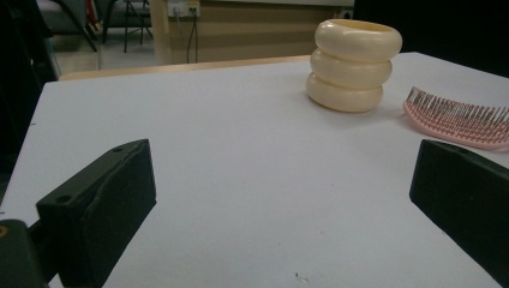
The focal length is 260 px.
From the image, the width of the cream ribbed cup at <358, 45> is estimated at 3.8 in.
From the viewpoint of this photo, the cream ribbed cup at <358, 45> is 11.3 in away.
